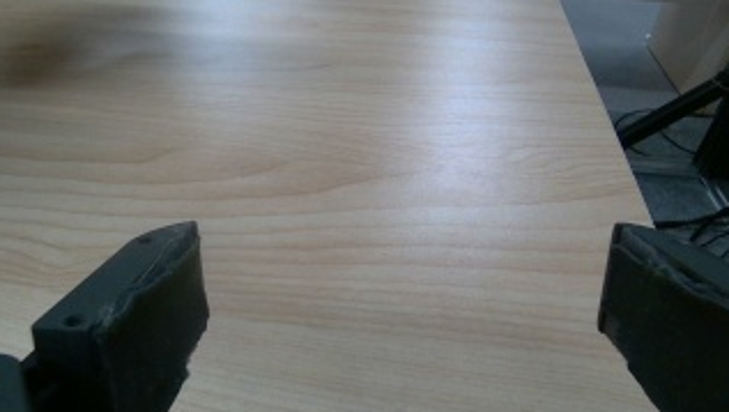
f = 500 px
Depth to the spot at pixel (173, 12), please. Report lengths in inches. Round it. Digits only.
14
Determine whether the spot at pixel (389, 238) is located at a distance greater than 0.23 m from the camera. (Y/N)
N
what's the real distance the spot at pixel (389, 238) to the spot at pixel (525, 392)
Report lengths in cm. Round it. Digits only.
7
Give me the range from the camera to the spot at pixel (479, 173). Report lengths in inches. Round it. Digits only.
8
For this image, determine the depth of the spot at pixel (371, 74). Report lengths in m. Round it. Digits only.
0.29
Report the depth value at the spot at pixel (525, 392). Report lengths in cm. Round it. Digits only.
14
